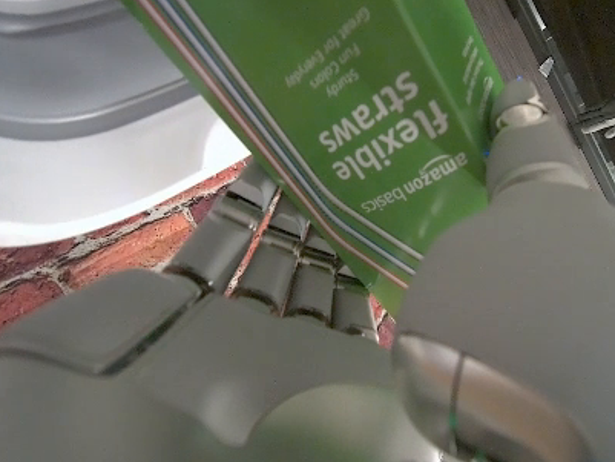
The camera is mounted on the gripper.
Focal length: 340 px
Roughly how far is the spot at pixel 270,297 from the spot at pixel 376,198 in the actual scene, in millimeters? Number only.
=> 46
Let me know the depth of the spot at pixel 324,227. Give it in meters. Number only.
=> 0.120
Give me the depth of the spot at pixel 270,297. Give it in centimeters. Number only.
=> 11.7
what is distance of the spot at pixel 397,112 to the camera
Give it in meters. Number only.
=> 0.089
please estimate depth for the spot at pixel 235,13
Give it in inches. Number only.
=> 3.5
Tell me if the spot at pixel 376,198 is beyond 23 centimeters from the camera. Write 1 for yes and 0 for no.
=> 0
